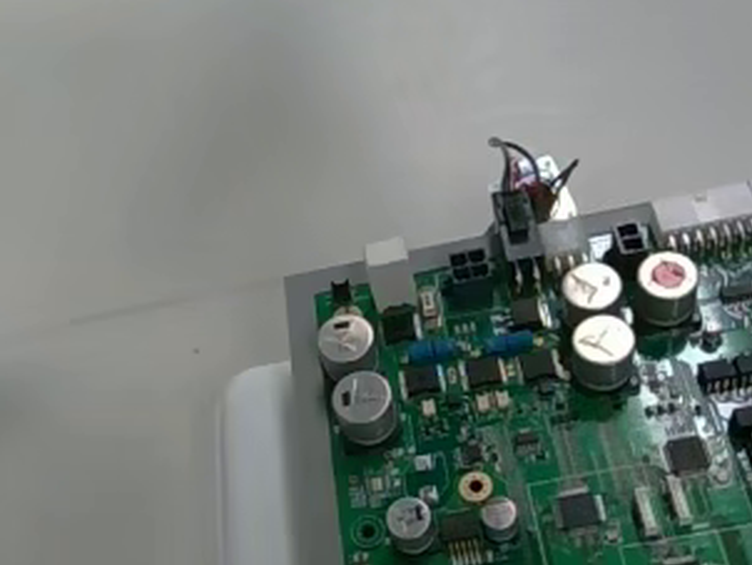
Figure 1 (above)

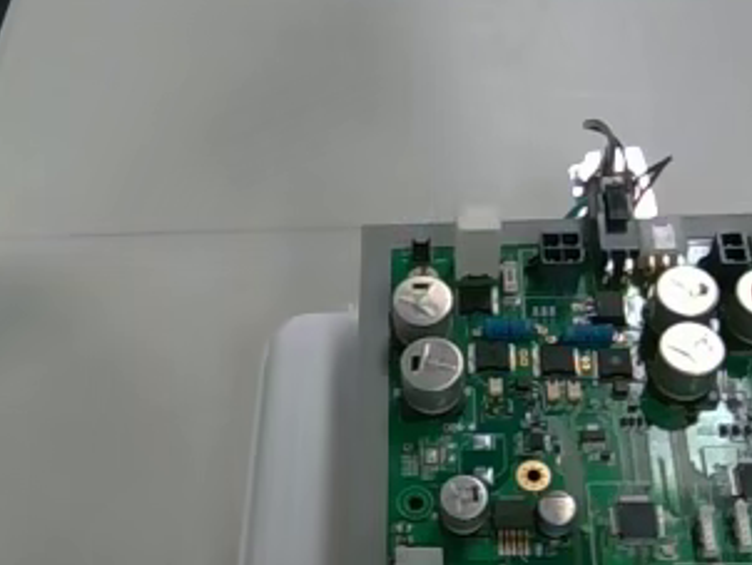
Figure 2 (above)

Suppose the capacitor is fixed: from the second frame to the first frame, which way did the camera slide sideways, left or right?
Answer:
left
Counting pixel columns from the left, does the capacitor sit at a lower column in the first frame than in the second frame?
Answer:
no
